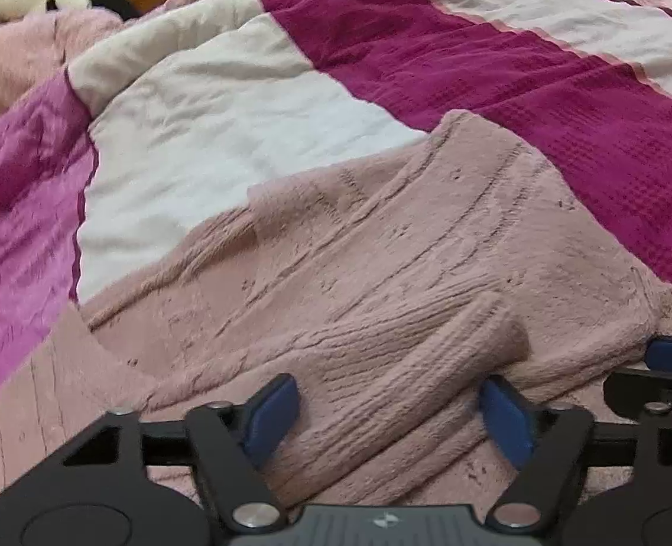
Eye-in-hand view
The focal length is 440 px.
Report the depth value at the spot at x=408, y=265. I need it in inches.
8.2

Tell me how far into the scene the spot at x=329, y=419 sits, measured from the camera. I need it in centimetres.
14.6

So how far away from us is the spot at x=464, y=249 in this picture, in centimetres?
20.4

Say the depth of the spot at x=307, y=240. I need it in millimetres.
241

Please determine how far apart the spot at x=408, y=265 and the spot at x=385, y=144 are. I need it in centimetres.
12.5

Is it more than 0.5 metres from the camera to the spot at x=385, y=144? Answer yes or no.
no

